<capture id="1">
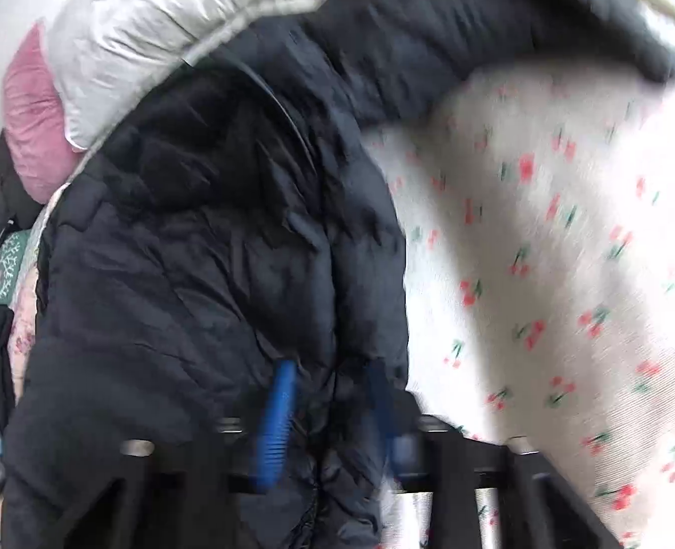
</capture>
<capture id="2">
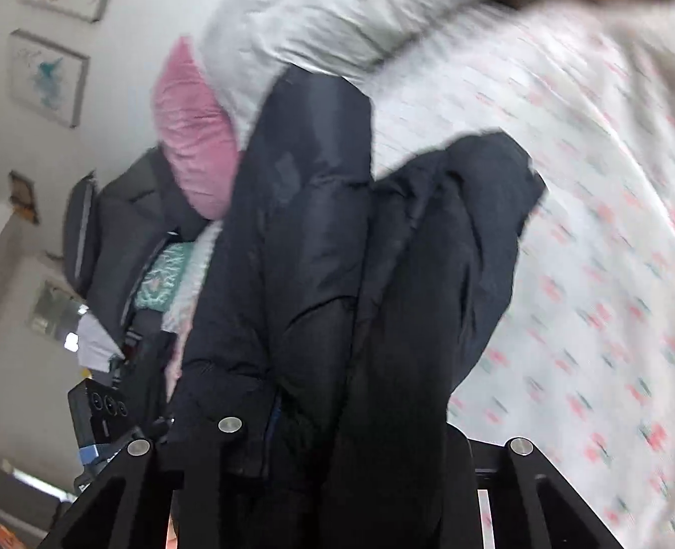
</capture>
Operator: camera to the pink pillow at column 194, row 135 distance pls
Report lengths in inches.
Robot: 31.3 inches
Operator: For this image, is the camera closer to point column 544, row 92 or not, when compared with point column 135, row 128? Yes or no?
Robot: yes
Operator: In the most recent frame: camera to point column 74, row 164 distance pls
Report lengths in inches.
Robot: 52.2 inches
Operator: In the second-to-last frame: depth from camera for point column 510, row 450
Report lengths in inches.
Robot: 2.5 inches
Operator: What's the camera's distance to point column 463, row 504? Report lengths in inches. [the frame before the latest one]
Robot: 1.8 inches
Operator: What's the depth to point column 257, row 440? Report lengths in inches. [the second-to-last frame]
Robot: 2.8 inches
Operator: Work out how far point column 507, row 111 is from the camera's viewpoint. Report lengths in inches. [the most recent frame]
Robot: 8.4 inches
